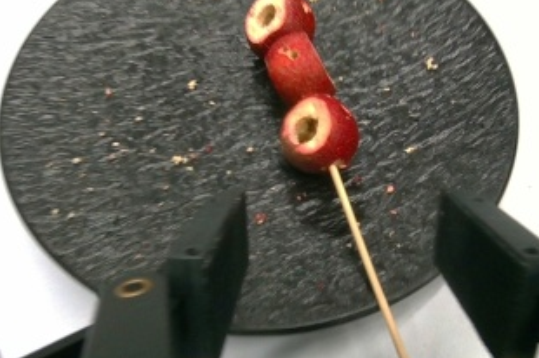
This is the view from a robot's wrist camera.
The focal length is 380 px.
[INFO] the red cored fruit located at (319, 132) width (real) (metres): 0.03
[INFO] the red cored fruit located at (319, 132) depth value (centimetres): 14
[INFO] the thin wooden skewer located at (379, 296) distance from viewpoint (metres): 0.12
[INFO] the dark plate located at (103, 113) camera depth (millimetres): 156
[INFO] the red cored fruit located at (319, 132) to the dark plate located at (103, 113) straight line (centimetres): 9
